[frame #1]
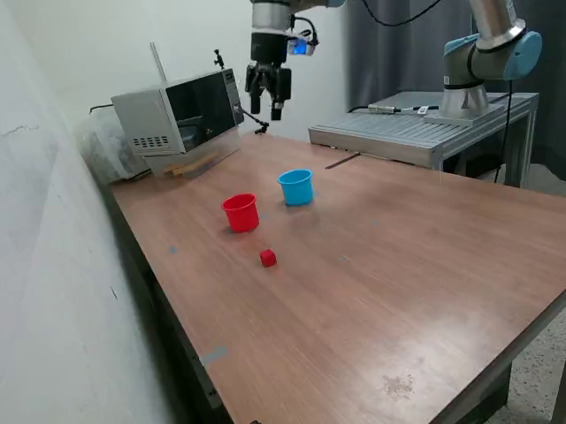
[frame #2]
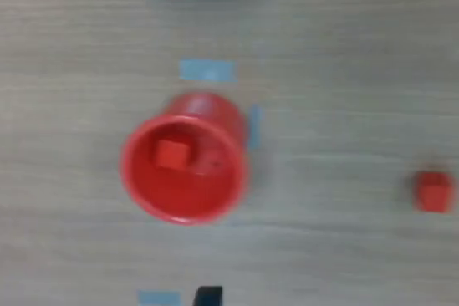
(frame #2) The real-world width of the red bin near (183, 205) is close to 91mm.
